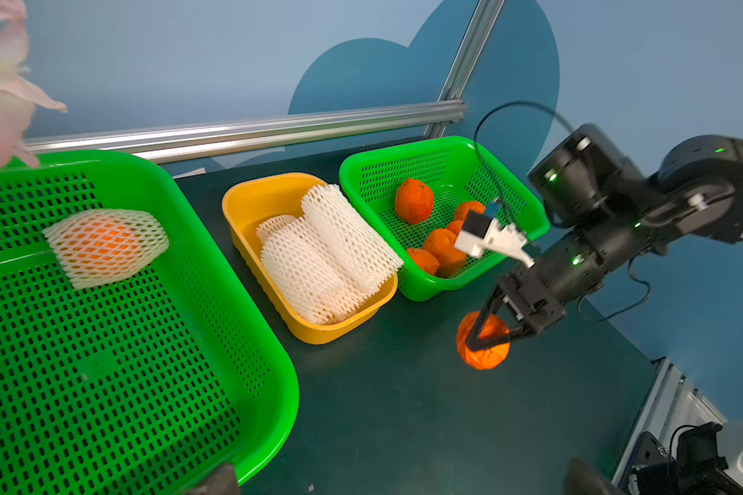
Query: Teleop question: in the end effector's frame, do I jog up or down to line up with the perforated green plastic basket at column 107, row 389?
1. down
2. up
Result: 1
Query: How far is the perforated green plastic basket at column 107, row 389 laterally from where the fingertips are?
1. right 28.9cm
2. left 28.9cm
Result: 2
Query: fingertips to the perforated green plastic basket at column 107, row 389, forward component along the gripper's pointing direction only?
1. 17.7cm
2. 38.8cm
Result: 1
